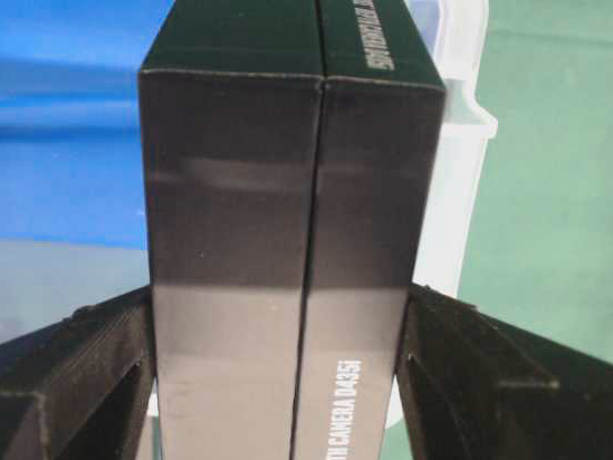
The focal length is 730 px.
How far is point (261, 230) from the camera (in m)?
0.12
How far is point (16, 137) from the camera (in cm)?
39.6
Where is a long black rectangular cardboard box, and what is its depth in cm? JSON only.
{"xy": [232, 72], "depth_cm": 10.3}
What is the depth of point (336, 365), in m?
0.14
